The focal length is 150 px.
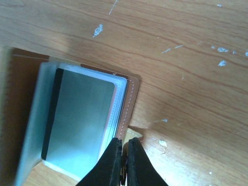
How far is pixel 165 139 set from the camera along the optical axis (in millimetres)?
117

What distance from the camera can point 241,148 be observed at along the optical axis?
99 mm

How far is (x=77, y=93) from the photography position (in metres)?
0.132

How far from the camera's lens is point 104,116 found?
0.417 ft

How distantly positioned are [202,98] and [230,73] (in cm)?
2.4

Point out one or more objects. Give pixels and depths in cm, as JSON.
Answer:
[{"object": "card holder", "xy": [131, 97], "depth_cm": 12.4}, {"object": "greyish credit card", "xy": [83, 117], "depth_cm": 13.3}]

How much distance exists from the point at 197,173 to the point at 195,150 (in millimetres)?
17

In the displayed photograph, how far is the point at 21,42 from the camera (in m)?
0.169

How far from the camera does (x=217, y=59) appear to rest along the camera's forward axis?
0.102 metres

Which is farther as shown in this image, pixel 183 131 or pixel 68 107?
pixel 68 107

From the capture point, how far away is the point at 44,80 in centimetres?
12.4

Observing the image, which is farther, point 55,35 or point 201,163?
point 55,35

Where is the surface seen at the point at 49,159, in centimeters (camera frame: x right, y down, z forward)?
(-7.4, 6.6, 14.9)

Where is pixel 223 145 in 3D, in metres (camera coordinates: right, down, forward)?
(0.068, 0.037, 0.103)

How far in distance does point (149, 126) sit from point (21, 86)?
0.098 metres

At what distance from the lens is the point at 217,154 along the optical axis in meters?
0.105

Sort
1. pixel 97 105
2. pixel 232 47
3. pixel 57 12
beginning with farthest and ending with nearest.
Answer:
pixel 57 12 → pixel 97 105 → pixel 232 47

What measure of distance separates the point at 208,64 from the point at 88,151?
120mm
